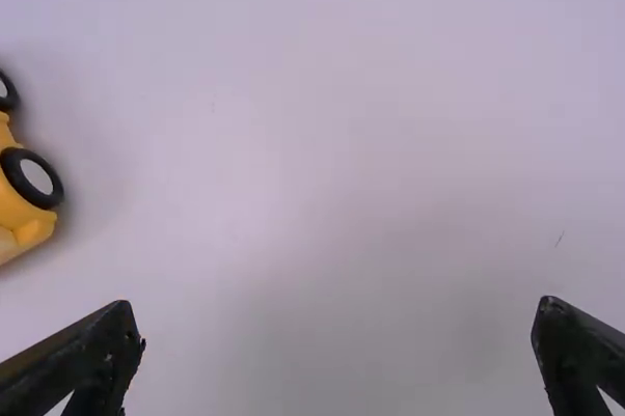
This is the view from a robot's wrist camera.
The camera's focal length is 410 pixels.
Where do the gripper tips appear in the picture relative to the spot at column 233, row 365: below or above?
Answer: In the picture, the gripper tips are above the spot at column 233, row 365.
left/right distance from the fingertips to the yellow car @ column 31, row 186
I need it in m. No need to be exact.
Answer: About 0.11m to the left, I think.
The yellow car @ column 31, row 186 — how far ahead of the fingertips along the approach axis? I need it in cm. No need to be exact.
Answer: Around 6cm to go.
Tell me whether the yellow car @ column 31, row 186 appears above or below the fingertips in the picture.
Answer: The yellow car @ column 31, row 186 appears above the fingertips in the picture.
